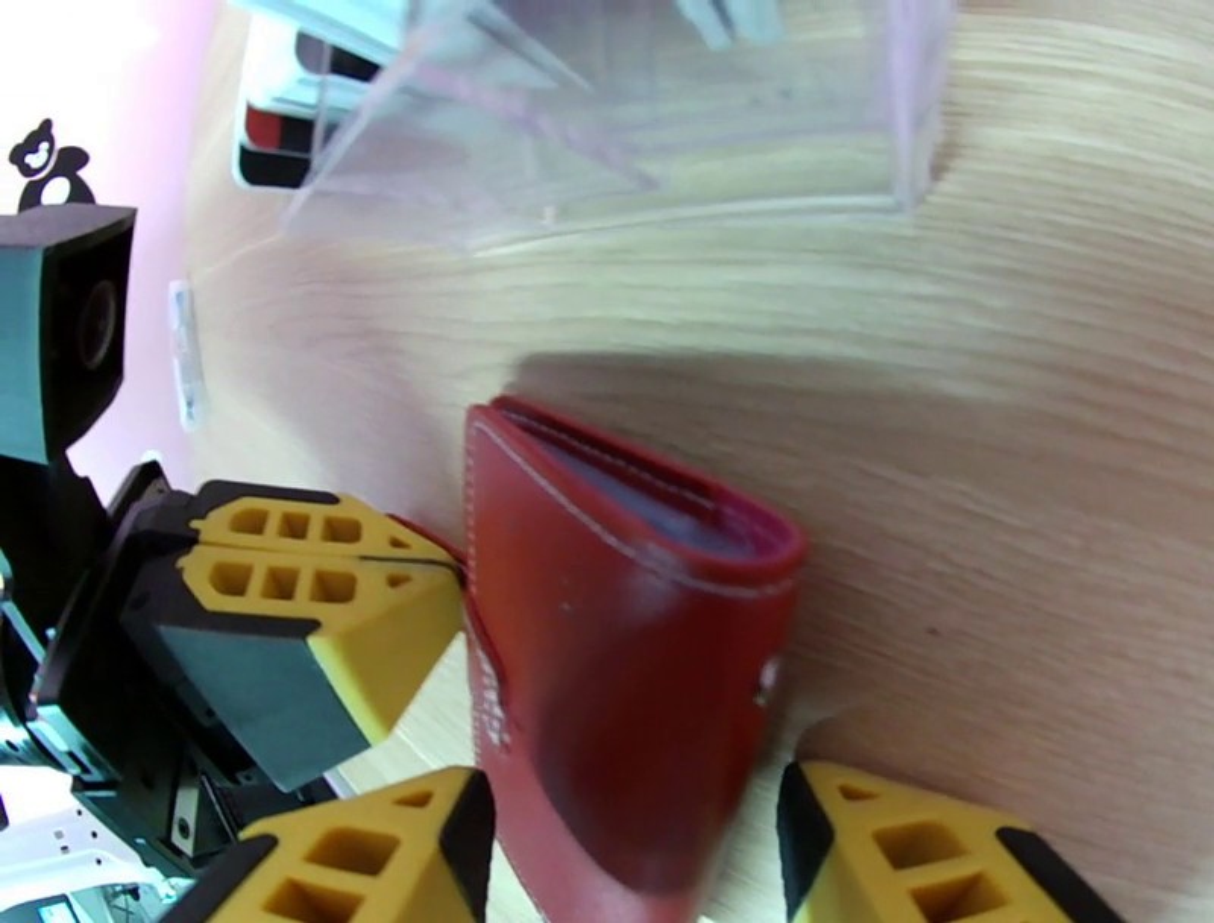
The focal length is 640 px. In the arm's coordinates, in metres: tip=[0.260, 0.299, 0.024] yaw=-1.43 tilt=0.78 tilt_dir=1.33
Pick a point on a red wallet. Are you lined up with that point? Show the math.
Red wallet: pixel (635, 585)
Going straight down, the gripper lands at: (642, 794)
Gap right in the image ≈ 0.004 m
Gap up in the image ≈ 0.039 m
Image right, in the arm's axes = (cos(yaw), sin(yaw)) = (cos(-1.43), sin(-1.43)) = (0.140, -0.990)
Image up, in the arm's axes = (-sin(yaw), cos(yaw)) = (0.990, 0.140)
Move = gap right × image right + gap up × image up = 0.004 × (0.140, -0.990) + 0.039 × (0.990, 0.140) = (0.039, 0.002) m
Target = tip + move = (0.260, 0.299) + (0.039, 0.002) = (0.299, 0.301) m
Length of the move = √(0.039² + 0.002²) = 0.039 m
Lined up (within 0.02 m)? 0.039 ≥ 0.02, so no
